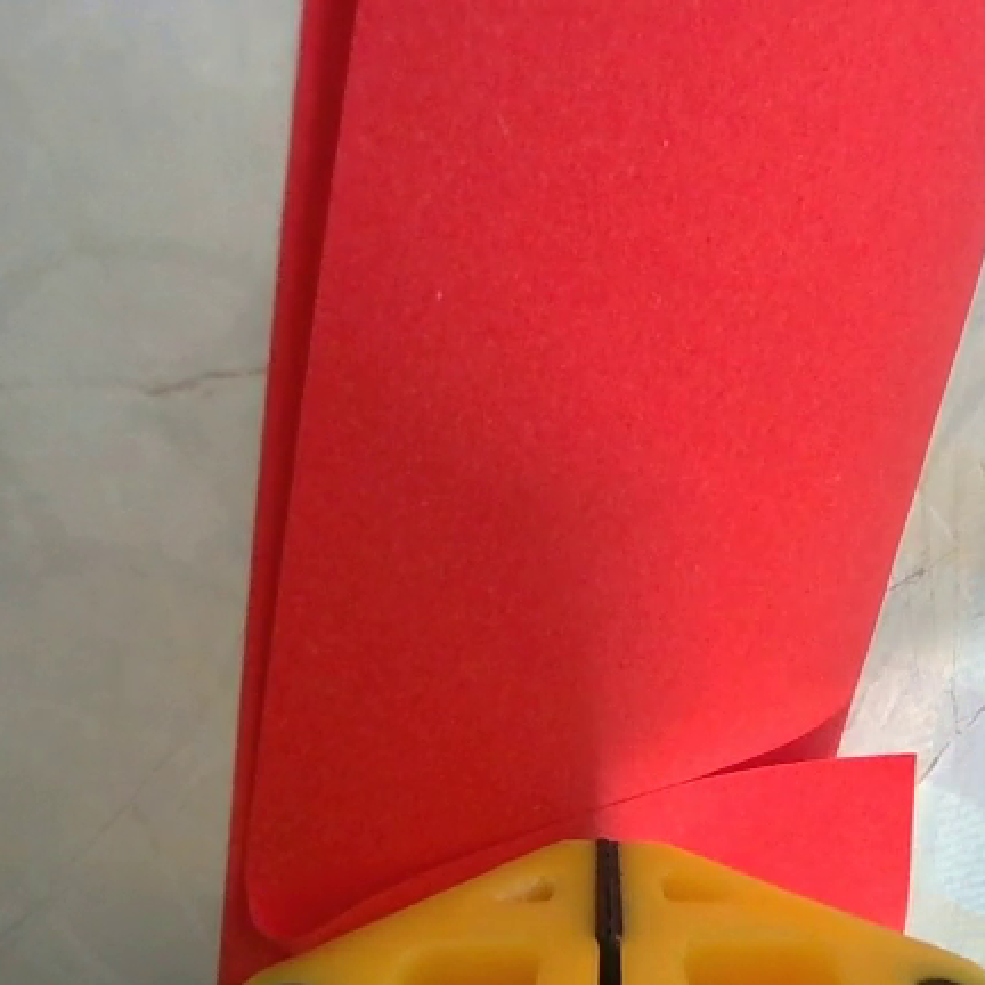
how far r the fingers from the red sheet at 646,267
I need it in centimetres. roughly 6.2 centimetres
